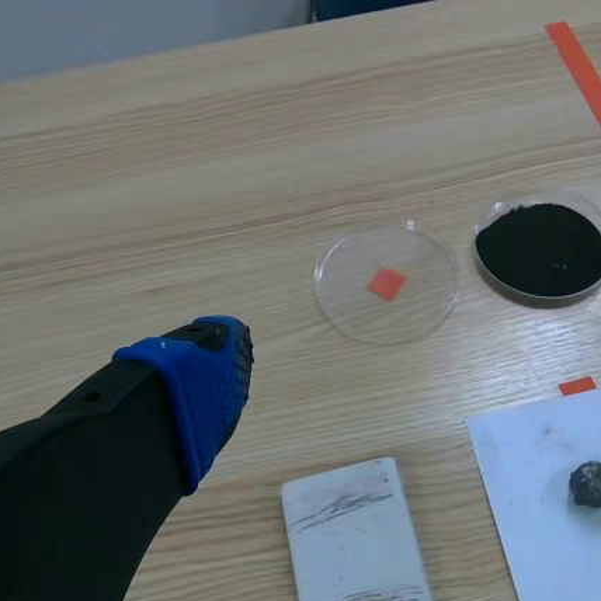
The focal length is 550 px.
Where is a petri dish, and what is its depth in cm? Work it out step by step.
Pixel: (388, 280)
Opposite edges: (319, 304), (456, 267)
Size in pixels = √((456 − 319)² + (304 − 267)²) = 142 px
Physical size ≈ 9.1 cm
Depth = focal length × physical size ÷ size in pixels = 550 × 9.1 ÷ 142 = 35.2 cm
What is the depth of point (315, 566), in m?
0.264
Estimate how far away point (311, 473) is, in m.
0.299
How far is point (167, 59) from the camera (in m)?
0.482
